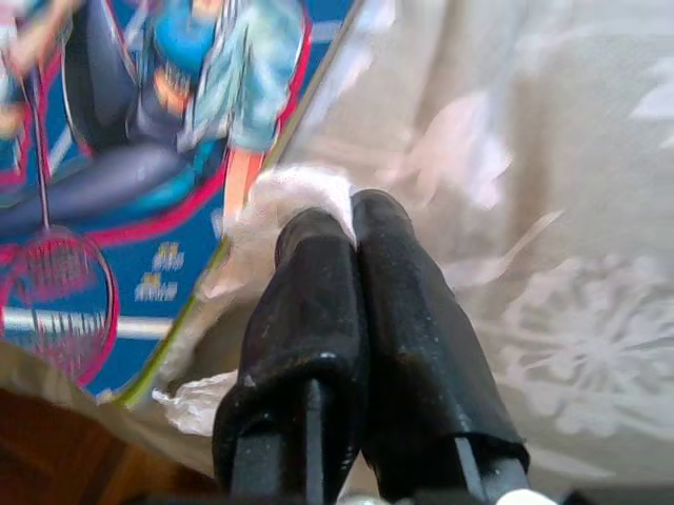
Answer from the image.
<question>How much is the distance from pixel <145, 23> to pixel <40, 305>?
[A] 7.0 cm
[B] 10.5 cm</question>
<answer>B</answer>
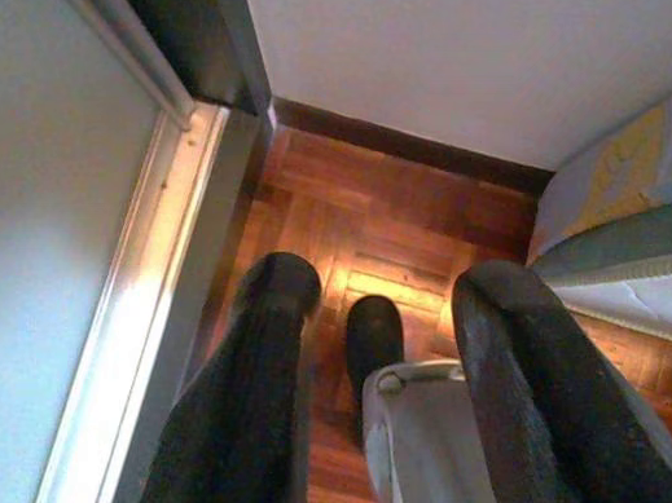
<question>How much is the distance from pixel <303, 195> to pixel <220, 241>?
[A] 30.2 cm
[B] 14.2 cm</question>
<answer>B</answer>
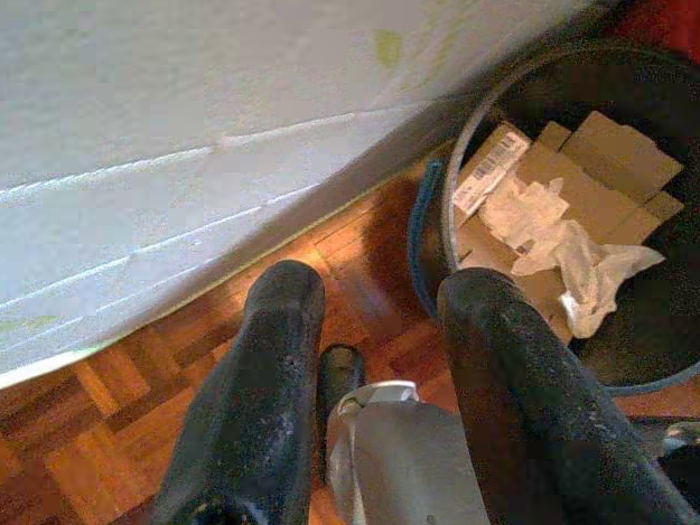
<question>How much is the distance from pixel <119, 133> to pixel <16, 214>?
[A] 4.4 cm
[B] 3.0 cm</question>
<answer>A</answer>
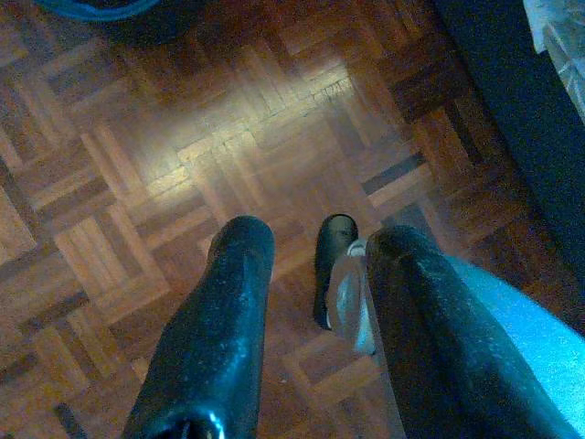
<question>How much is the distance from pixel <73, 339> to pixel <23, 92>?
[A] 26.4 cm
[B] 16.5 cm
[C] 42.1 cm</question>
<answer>C</answer>
